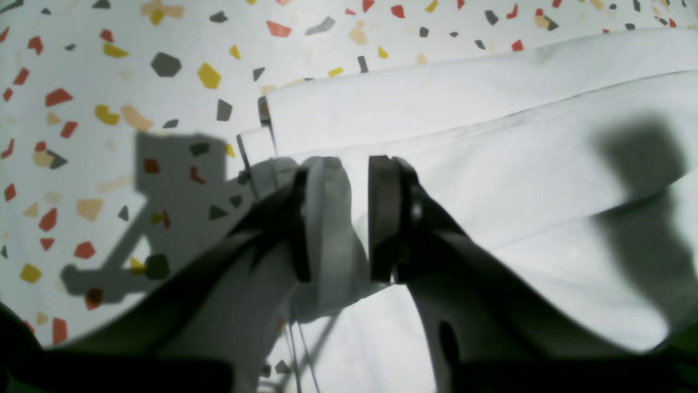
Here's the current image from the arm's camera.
As far as I can tell, the surface at x=250, y=176 is 6.6 inches from the camera.
The surface at x=523, y=241 is at a depth of 7.5 inches.
Checking the surface at x=170, y=121 against the surface at x=469, y=49, the farther from the camera turns out to be the surface at x=469, y=49.
